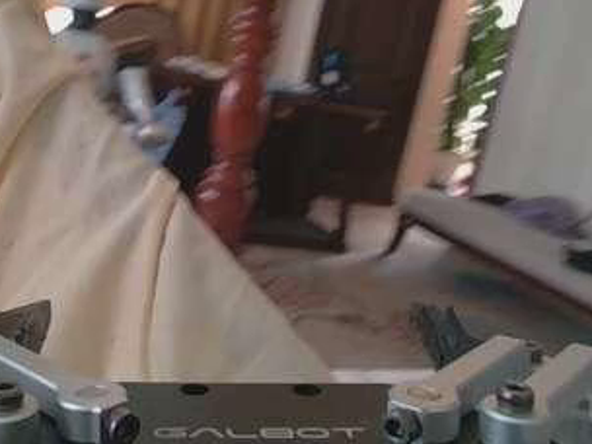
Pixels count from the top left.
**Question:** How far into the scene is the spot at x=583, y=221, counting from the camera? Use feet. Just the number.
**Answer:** 13.8

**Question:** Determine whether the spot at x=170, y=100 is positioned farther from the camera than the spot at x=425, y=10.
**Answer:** No.

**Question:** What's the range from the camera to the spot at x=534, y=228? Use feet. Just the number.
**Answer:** 13.0

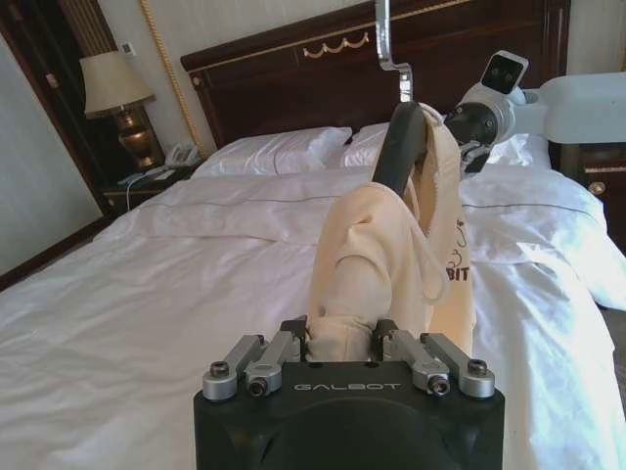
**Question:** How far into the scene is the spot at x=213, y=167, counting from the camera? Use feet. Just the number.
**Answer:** 6.7

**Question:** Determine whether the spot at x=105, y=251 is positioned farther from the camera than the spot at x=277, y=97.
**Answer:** No.

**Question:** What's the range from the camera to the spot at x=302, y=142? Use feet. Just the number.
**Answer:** 6.4

